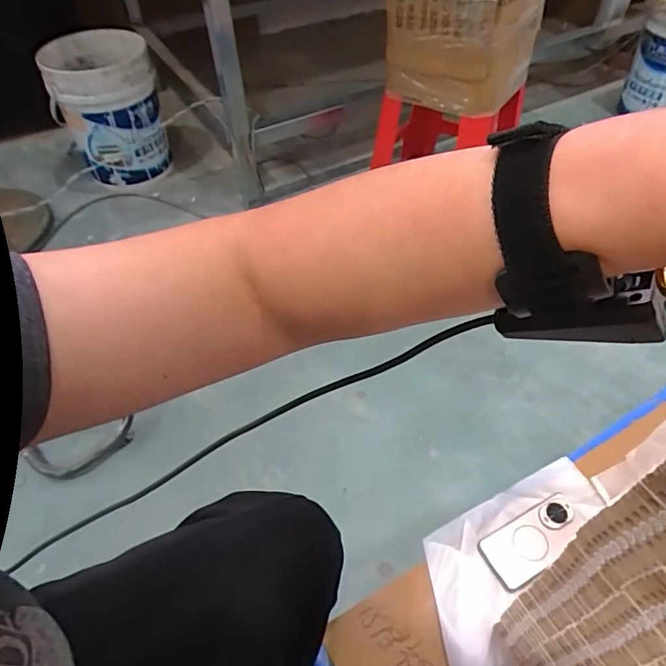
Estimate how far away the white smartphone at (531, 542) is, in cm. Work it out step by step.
Opposite edges: (489, 567), (573, 510)
Actual span across the view ≈ 15.0 cm
Span in pixels = √((573 - 489)² + (567 - 510)²) = 102 px
Focal length ≈ 510 px
Distance = focal length · actual span / span in pixels = 510 · 15.0 / 102 = 75.0 cm
